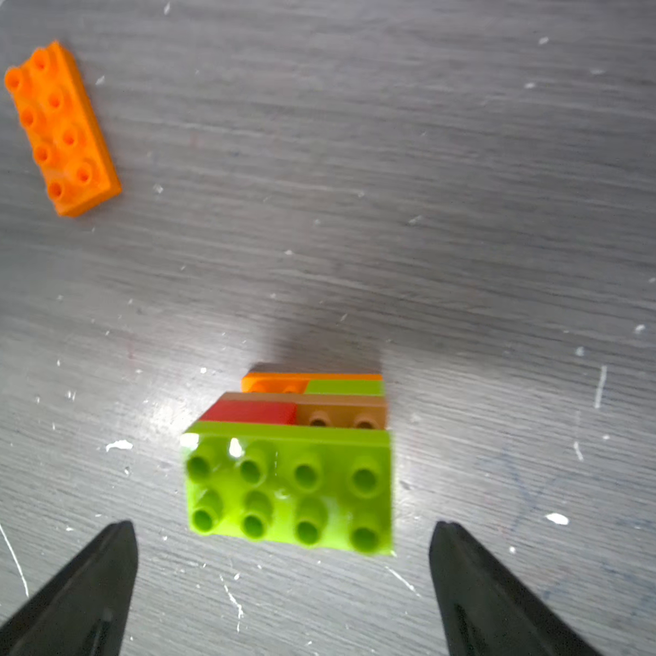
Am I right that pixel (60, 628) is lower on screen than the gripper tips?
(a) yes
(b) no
a
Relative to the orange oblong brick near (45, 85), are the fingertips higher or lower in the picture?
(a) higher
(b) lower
b
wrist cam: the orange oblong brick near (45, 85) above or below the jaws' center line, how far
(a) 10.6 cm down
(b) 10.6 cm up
b
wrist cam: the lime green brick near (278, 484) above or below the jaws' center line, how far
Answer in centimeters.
1.2 cm up
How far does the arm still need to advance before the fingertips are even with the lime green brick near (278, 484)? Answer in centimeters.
0.6 cm
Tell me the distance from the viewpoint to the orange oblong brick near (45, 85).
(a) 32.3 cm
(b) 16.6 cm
b
